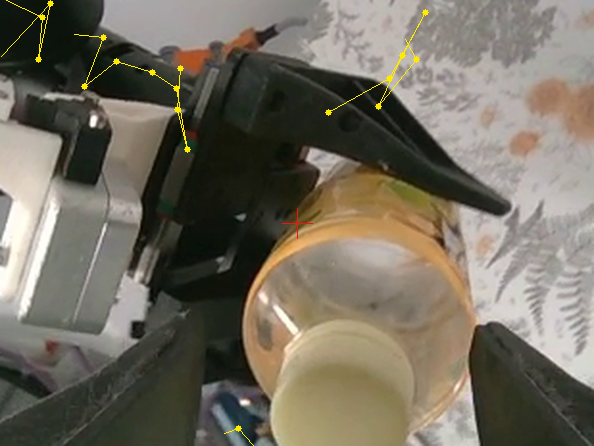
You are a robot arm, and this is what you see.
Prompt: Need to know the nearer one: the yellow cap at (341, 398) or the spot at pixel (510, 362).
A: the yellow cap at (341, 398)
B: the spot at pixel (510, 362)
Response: B

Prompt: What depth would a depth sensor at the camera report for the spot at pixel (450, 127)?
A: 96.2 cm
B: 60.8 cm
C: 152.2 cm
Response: B

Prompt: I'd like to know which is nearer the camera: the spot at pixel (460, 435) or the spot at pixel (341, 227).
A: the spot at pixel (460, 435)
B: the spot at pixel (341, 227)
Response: B

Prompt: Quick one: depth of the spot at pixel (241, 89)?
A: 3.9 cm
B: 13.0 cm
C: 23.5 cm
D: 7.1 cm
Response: C

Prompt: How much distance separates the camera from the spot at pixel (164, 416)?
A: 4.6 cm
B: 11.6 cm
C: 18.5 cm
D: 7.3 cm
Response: B

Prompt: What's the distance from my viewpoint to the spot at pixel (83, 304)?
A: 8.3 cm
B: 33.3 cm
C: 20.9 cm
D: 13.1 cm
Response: C

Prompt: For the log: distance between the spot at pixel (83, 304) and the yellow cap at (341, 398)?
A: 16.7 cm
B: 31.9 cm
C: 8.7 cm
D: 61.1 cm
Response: C

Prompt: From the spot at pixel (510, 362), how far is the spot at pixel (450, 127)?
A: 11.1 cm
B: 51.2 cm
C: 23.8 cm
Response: B

